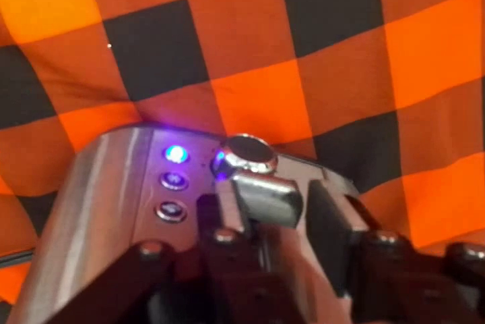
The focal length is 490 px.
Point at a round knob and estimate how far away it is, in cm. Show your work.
Position in the image: (246, 154)
Edge pixels: (215, 156), (275, 153)
Apparent size = sqrt((275 - 215)^2 + (156 - 153)^2) = 60 px
True size ≈ 2.4 cm
Distance = focal length * true size / apparent size = 490 * 2.4 / 60 = 19.6 cm
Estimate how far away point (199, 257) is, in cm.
12.8
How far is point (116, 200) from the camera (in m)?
0.184
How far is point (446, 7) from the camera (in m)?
0.213
